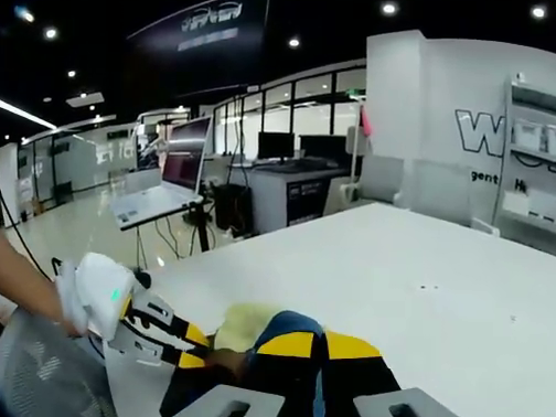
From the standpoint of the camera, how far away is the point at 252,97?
5458mm

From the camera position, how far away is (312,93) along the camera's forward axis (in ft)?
12.982

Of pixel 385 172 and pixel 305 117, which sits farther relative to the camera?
pixel 305 117

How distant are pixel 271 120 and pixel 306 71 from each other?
4.607 ft

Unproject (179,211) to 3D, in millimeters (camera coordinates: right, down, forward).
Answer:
(-279, 4, 617)

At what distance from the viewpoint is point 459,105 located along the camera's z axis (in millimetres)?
1767

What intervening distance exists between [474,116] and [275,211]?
2413 mm

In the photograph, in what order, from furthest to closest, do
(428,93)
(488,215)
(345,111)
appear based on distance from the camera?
(345,111)
(428,93)
(488,215)

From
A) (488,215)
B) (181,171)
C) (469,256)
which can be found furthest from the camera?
(488,215)

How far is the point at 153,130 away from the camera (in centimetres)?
480.6

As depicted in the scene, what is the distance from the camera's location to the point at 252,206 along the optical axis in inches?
106.12

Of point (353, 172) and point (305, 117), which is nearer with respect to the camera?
point (353, 172)

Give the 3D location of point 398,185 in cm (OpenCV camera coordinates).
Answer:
(121.4, -24.6, 213.8)

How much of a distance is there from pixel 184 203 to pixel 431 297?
0.655 metres

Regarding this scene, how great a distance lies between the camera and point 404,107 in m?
2.091

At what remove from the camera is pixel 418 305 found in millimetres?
361

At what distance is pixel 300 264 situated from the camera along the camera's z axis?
550mm

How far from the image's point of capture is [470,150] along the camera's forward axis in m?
1.780

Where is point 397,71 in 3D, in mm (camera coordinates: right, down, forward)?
(1270, -1594, 2048)

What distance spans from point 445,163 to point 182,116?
19.443 feet

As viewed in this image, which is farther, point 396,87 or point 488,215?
point 396,87

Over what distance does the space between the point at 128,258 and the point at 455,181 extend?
113.84 inches

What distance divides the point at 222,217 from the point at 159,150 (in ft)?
8.529
